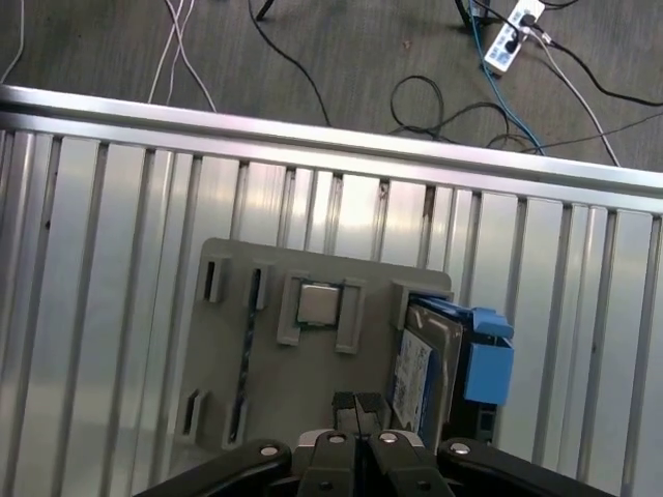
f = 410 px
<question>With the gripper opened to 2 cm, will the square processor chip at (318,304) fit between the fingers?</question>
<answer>No.</answer>
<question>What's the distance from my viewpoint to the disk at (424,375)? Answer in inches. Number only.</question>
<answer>9.3</answer>
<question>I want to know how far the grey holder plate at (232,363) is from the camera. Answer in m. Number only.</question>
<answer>0.334</answer>
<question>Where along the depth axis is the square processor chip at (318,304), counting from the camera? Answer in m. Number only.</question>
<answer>0.329</answer>
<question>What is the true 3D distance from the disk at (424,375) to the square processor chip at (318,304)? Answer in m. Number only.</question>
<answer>0.116</answer>
